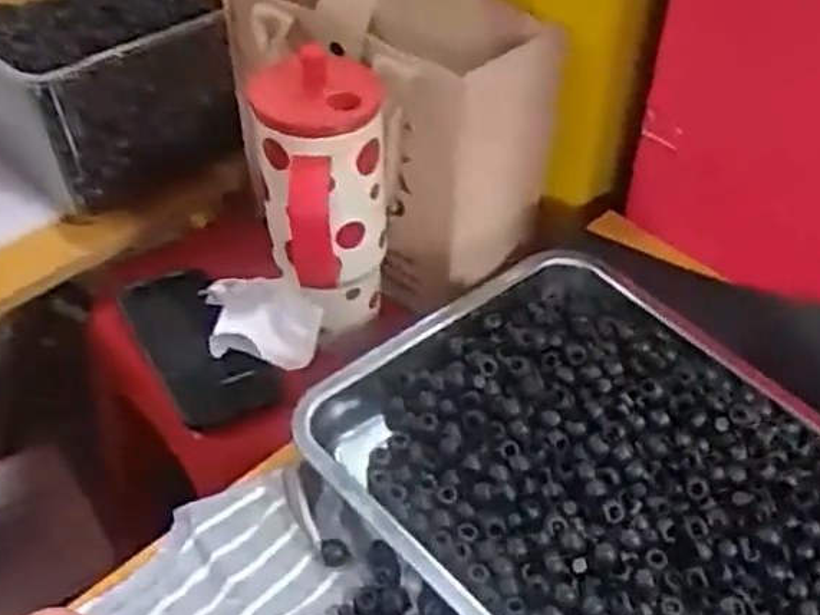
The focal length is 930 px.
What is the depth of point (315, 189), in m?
0.610
